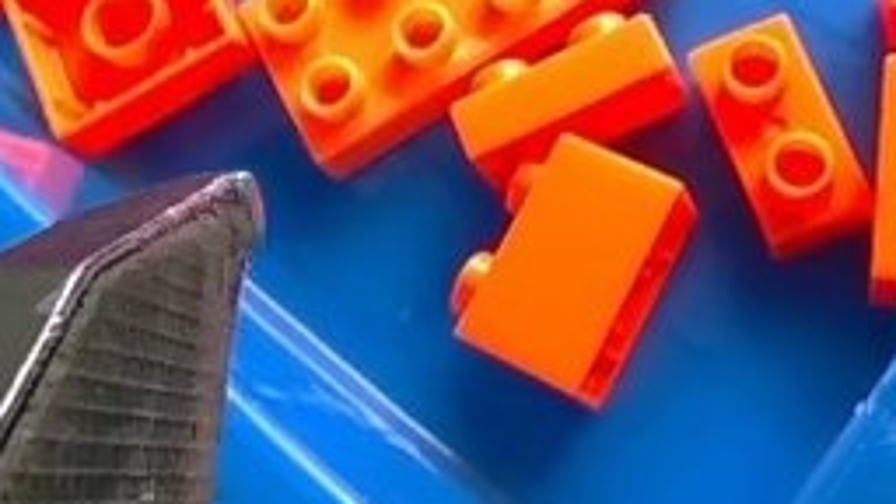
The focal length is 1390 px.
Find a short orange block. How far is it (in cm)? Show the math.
Pixel: (554, 302)
Edges: (516, 369), (621, 159)
Apparent span = sqrt((621 - 516)**2 + (369 - 159)**2) = 235 px
True span ~ 2.9 cm
Depth = focal length * true span / apparent span = 1390 * 2.9 / 235 = 17.2 cm
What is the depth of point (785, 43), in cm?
18.6
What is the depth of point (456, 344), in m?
0.188
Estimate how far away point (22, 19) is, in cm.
20.5
